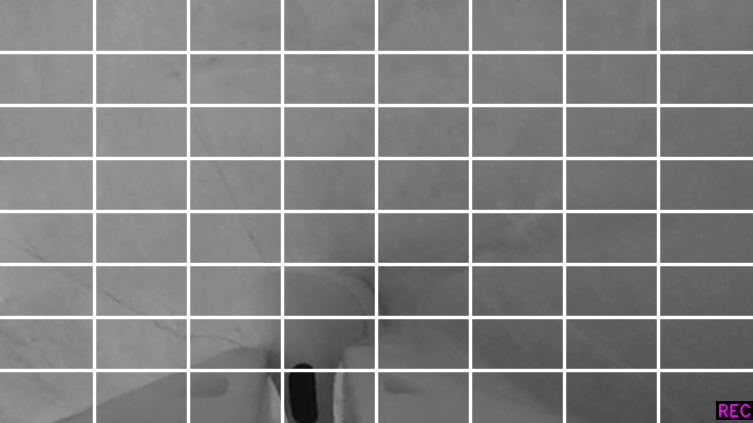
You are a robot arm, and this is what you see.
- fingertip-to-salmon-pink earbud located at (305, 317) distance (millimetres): 9
